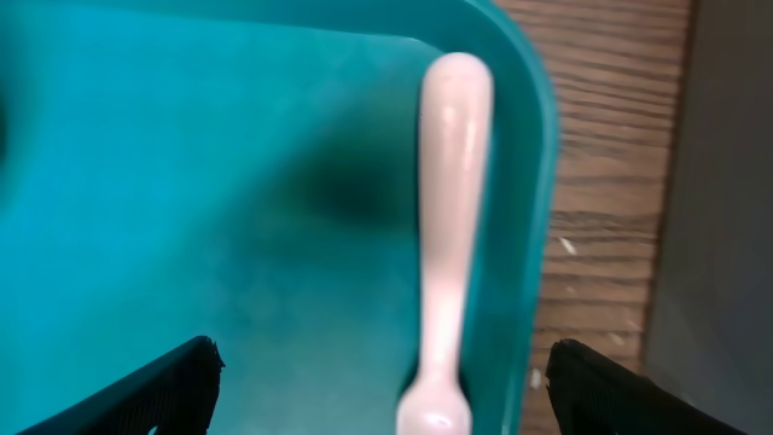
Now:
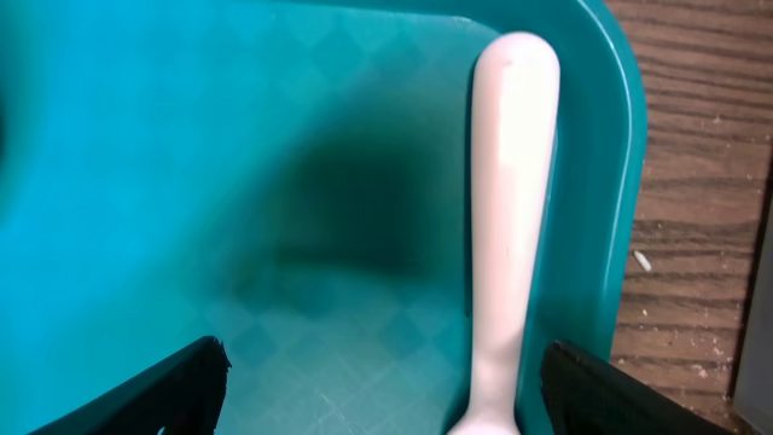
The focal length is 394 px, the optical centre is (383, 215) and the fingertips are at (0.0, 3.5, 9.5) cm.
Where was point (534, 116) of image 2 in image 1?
[470, 123]
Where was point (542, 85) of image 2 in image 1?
[478, 96]
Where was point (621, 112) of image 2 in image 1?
[539, 120]
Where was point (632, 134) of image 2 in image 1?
[547, 138]
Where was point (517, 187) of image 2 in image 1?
[457, 185]
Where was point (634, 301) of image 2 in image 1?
[561, 280]
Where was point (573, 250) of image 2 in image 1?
[504, 237]
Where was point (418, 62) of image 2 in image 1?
[376, 77]
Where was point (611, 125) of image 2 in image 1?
[532, 130]
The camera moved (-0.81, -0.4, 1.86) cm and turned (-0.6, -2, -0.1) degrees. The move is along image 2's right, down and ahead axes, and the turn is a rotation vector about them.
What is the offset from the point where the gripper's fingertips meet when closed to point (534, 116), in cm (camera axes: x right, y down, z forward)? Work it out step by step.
In image 1: (470, 123)
Lens distortion: small
With the camera's turn undone = (470, 123) rotated by (0.6, 2, 0.1) degrees = (485, 118)
Disparity in x = 485 - 534 = -49 px
Pixels from centre = 485 - 383 = 102 px
Depth = (focal length × move right - pixels from centre × move ahead) / disparity = (394 × (-0.81) - 102 × 1.86) / (-49) = (-319.14 - 189.72) / (-49) = -508.86 / (-49) = 10.4 cm
Right of the camera = (x - centre x) × depth / focal length = (534 - 383) × 10.4 / 394 = 4.0 cm
Down from the camera = (y - centre y) × depth / focal length = (116 - 215) × 10.4 / 394 = -2.6 cm
Offset = (right, down, depth) - fingertips = (4.0, -2.6, 10.4) - (0.0, 3.5, 9.5) = (4.0, -6.1, 0.9) cm
Would the fingertips close on that exact spot? no
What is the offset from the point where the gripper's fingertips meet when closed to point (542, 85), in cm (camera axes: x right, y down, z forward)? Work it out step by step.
In image 1: (478, 96)
Lens distortion: small
With the camera's turn undone = (478, 96) rotated by (0.6, 2, 0.1) degrees = (493, 91)
Disparity in x = 493 - 542 = -49 px
Pixels from centre = 493 - 383 = 110 px
Depth = (focal length × move right - pixels from centre × move ahead) / disparity = (394 × (-0.81) - 110 × 1.86) / (-49) = (-319.14 - 204.6) / (-49) = -523.74 / (-49) = 10.7 cm
Right of the camera = (x - centre x) × depth / focal length = (542 - 383) × 10.7 / 394 = 4.3 cm
Down from the camera = (y - centre y) × depth / focal length = (85 - 215) × 10.7 / 394 = -3.5 cm
Offset = (right, down, depth) - fingertips = (4.3, -3.5, 10.7) - (0.0, 3.5, 9.5) = (4.3, -7.0, 1.2) cm
Would the fingertips close on that exact spot? no
